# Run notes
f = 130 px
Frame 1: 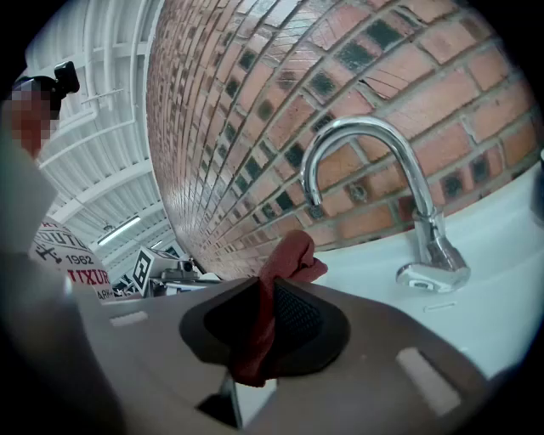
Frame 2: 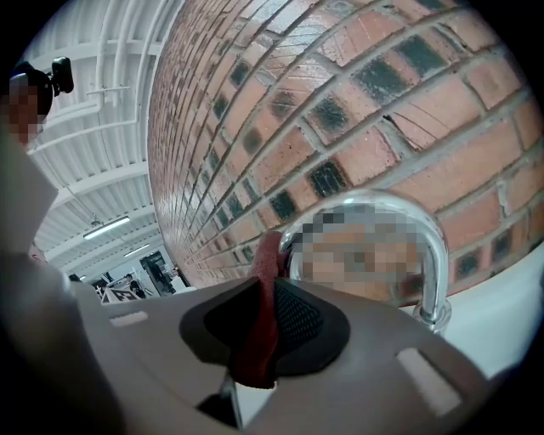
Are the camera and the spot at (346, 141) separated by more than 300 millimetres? nope
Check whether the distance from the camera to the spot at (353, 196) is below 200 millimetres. yep
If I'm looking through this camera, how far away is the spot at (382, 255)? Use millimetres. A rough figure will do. 133
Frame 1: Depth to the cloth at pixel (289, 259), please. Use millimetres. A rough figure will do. 122
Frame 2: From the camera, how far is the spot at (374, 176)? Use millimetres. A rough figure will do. 114
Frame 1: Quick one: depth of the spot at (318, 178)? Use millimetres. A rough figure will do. 241
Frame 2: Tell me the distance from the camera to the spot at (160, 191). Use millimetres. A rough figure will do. 987
